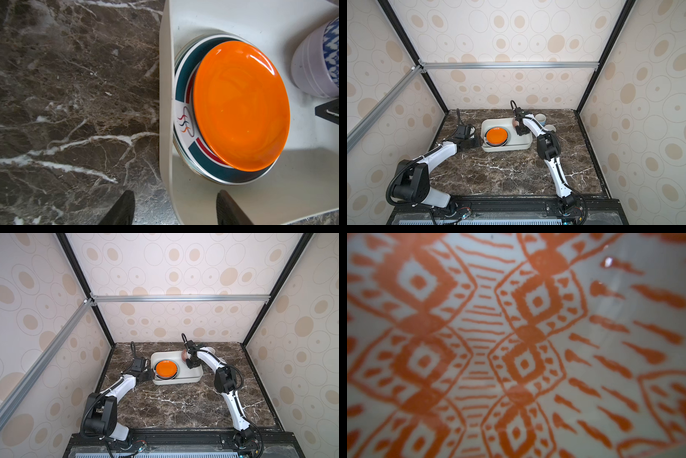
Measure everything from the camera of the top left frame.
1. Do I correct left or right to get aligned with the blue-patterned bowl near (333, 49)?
Right
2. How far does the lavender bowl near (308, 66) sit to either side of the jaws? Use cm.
Right 21.7 centimetres
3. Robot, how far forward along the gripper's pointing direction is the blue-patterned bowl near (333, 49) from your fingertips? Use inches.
Approx. 5.9 inches
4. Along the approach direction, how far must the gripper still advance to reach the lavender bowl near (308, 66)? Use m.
Approx. 0.173 metres
